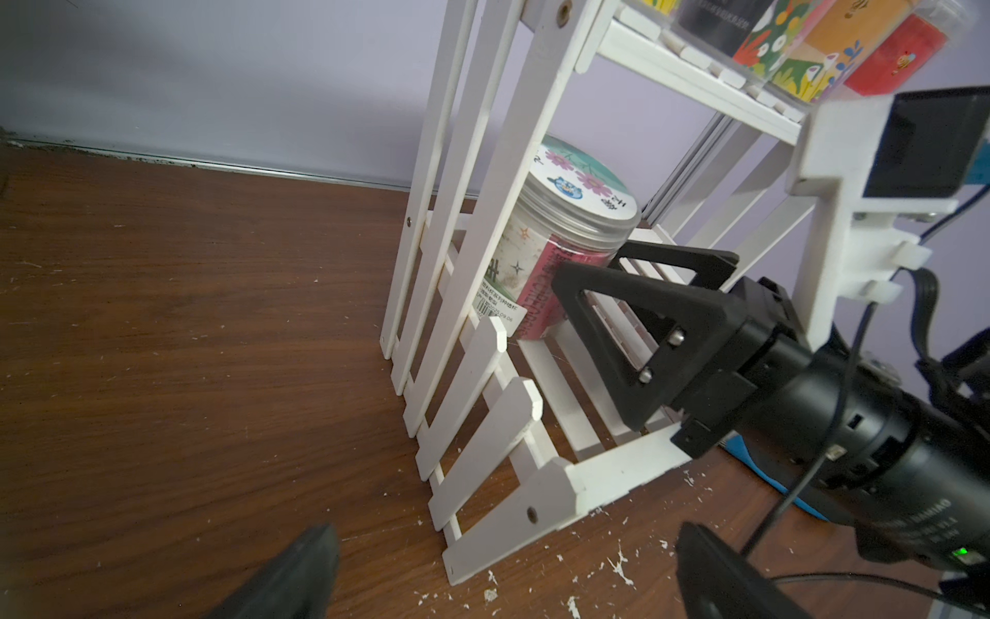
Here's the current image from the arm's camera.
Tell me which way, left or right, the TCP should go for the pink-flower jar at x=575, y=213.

Right

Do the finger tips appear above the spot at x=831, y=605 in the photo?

Yes

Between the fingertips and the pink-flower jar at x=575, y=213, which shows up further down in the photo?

The fingertips

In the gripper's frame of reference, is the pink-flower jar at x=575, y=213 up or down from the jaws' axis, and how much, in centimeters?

6 cm up

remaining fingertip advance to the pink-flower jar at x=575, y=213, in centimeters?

12 cm

